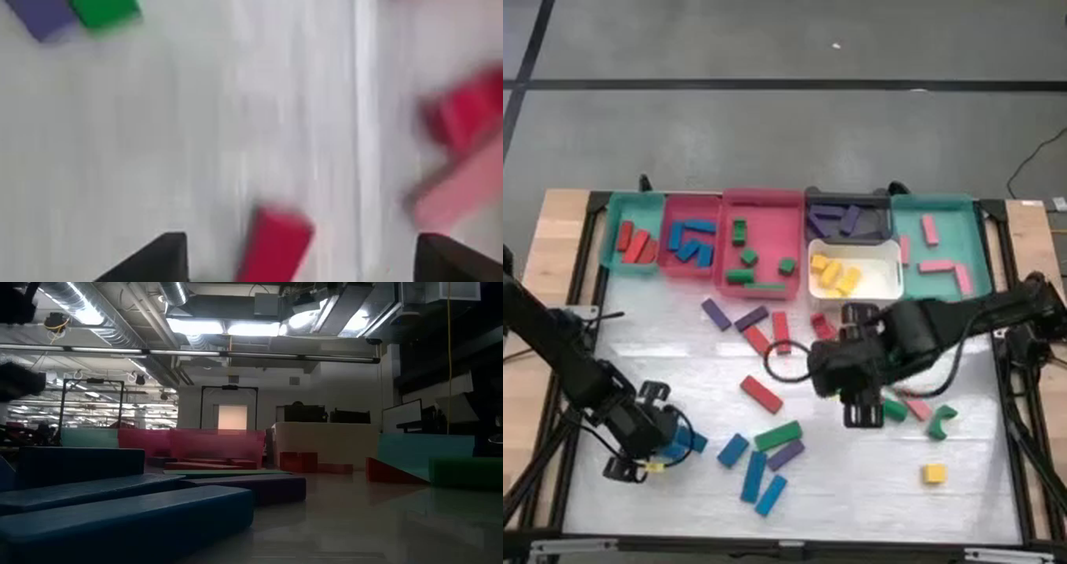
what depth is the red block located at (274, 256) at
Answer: 32.8cm.
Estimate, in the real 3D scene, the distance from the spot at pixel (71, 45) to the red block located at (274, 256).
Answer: 16.3cm.
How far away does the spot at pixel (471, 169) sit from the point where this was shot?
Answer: 33.0cm.
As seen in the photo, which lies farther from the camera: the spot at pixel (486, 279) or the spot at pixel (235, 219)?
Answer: The spot at pixel (235, 219).
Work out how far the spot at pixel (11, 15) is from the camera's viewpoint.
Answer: 31.1cm.
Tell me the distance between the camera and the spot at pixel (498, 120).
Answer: 33.3cm.
